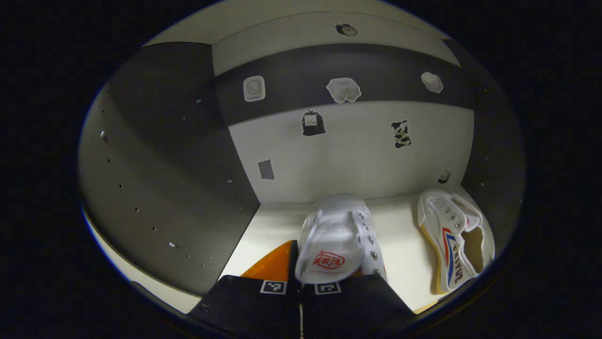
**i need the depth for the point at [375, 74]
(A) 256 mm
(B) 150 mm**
(B)

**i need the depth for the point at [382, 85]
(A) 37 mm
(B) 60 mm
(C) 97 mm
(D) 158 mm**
(D)

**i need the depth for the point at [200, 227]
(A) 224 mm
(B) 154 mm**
(B)

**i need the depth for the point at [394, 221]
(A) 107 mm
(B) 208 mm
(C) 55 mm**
(B)

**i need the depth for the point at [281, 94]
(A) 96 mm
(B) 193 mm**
(B)

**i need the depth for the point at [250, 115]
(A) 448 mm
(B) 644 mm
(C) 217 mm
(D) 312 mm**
(C)

